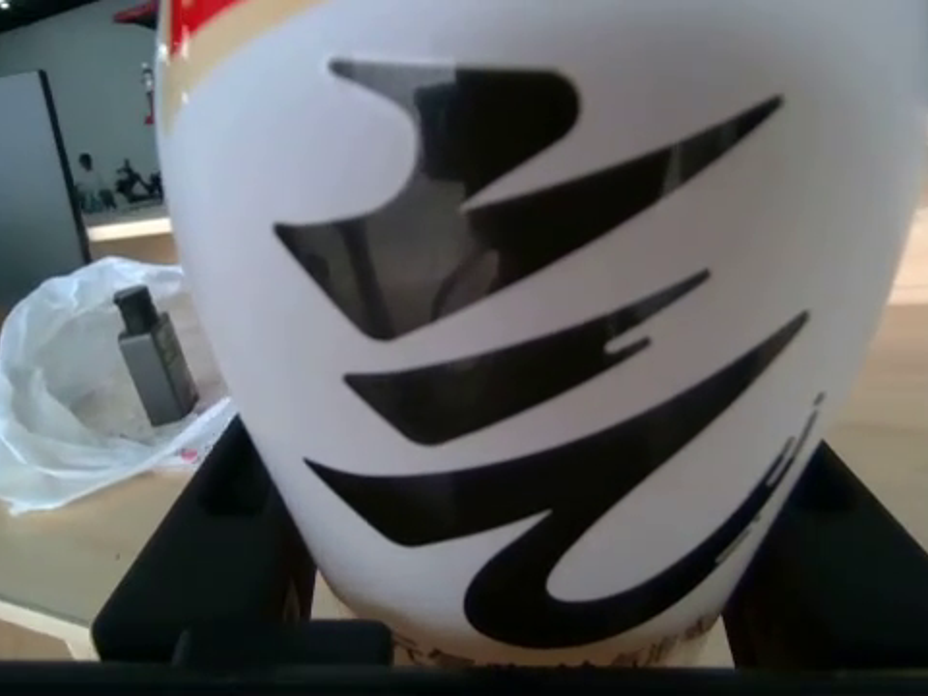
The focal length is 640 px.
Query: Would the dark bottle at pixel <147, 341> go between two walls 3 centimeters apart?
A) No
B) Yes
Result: A)
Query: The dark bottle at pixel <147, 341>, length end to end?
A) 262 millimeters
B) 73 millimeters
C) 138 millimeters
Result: C)
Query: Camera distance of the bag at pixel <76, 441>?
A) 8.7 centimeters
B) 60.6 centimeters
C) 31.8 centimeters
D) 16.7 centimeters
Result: B)
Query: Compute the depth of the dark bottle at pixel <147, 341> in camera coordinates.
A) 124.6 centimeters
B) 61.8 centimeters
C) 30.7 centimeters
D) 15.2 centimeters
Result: B)
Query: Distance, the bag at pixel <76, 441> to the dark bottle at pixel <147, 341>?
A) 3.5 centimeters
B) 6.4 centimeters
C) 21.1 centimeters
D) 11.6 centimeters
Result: D)
